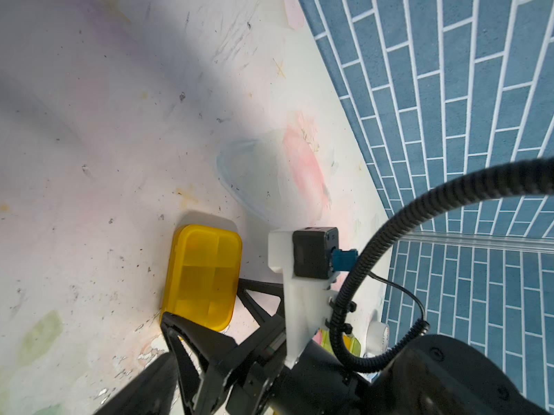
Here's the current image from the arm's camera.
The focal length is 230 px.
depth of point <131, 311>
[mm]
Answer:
194 mm.
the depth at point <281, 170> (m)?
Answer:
0.342 m.
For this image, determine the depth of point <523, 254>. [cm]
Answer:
70.2 cm.
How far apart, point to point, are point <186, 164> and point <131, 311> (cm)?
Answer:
12.8 cm.
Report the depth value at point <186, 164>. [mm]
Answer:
231 mm.
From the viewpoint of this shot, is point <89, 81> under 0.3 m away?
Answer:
Yes.
